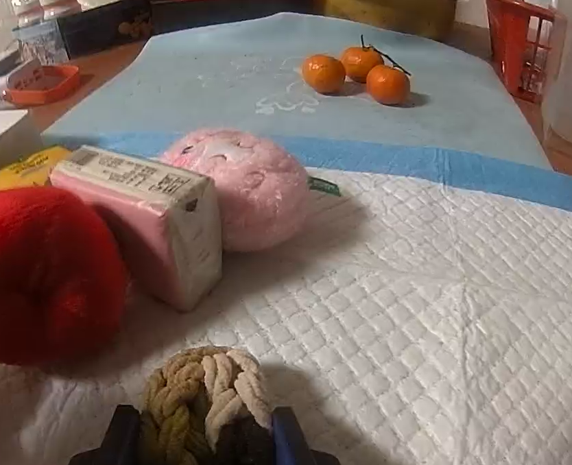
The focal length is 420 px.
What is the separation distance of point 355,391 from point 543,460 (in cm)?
7.5

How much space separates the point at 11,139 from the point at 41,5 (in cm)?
42.2

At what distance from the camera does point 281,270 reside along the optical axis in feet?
0.58

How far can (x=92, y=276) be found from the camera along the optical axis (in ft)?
0.41

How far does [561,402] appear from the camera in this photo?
0.415ft

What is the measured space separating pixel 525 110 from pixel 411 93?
4.37 inches

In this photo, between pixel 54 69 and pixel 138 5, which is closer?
pixel 54 69

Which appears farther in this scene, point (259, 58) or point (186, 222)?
point (259, 58)

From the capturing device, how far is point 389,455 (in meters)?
0.12

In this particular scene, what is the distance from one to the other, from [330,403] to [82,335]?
0.09 m

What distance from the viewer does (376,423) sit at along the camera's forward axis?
0.12m

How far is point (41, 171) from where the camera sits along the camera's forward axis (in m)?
0.20

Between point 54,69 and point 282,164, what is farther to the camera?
point 54,69

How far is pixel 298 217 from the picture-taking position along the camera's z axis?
172mm

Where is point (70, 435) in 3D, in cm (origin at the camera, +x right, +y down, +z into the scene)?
(-7.2, 6.8, 11.8)

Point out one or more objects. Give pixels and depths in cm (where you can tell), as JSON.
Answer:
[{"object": "red basket", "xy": [518, 36], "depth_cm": 31.4}, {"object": "metal bowl", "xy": [387, 2], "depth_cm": 38.7}, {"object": "pink tissue pack", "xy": [154, 215], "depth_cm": 13.2}, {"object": "pink plush", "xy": [250, 194], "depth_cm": 15.9}, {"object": "knotted rope ball", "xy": [209, 427]}]

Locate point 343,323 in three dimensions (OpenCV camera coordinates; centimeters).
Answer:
(2.2, 3.3, 15.6)

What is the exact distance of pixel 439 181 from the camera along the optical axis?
0.749 ft
